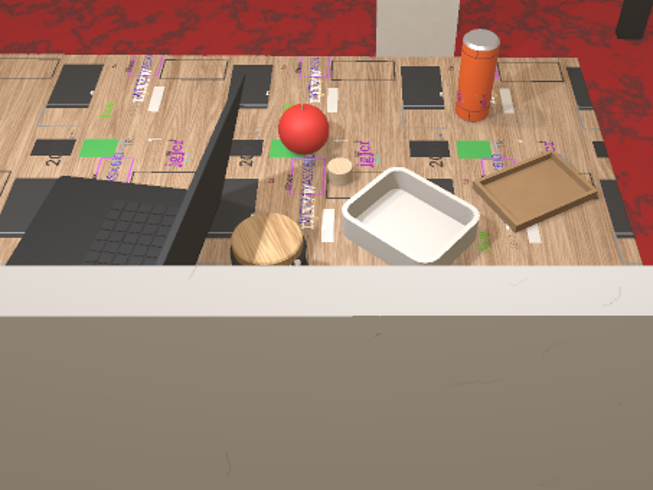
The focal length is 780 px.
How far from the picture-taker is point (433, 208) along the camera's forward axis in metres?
1.07

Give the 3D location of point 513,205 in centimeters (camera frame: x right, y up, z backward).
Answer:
(26.0, 5.5, -106.5)

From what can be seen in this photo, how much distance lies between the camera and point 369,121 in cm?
120.3

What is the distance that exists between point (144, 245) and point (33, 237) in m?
0.15

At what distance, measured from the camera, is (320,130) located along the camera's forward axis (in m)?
1.11

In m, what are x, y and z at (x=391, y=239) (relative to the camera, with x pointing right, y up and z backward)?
(0.086, 0.007, -1.028)

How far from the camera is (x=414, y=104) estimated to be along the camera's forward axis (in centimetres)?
122.9

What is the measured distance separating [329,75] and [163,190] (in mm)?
363

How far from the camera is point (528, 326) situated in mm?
235

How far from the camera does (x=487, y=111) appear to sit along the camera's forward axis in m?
1.19

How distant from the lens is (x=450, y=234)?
1.03 metres

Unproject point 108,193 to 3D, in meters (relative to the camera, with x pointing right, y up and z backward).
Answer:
(-0.297, 0.070, -1.091)

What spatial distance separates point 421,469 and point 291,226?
62.4cm

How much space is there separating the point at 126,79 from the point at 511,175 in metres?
0.64

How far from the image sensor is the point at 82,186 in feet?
3.62

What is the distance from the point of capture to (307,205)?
42.57 inches
